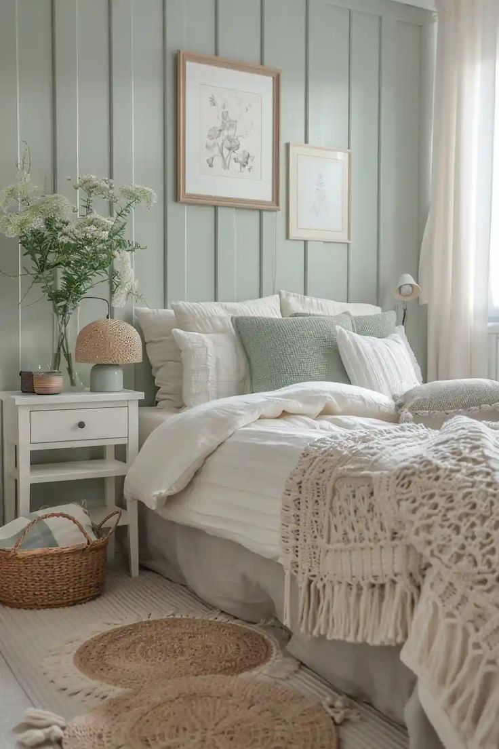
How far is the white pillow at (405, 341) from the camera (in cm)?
348.0
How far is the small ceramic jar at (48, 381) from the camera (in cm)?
277.1
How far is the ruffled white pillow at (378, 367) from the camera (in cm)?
301.4
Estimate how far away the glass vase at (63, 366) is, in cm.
309.2
